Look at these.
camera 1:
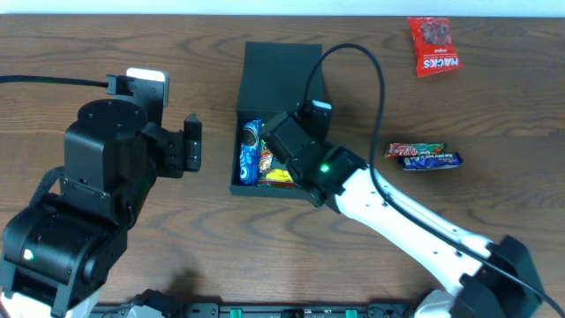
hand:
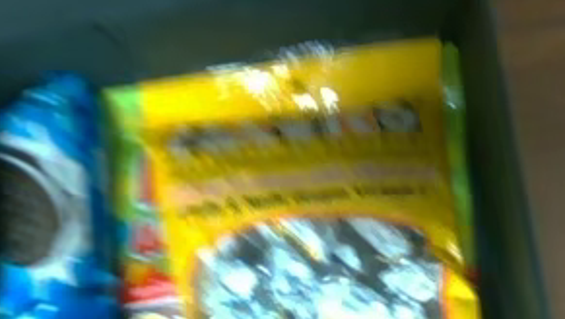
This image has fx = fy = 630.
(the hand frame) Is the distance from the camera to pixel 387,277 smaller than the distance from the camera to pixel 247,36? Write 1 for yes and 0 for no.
1
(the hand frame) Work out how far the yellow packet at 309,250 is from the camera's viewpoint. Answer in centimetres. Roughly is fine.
19 cm.
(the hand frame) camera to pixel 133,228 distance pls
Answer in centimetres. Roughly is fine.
I'd say 24 cm.
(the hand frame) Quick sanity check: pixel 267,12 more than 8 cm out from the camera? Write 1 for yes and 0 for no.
1
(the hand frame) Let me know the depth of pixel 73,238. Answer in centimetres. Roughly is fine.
Around 22 cm.
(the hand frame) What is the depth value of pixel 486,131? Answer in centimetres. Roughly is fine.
Pixel 486,131 sits about 19 cm away.
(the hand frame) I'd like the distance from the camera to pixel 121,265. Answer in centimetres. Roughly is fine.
It's 23 cm away.
